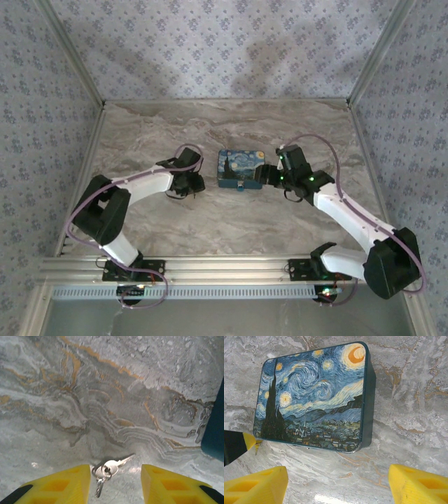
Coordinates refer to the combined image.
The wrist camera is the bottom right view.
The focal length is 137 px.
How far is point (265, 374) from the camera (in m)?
0.217
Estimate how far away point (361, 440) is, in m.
0.143
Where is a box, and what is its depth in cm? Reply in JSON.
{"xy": [315, 397], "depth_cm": 17.2}
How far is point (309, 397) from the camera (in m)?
0.176
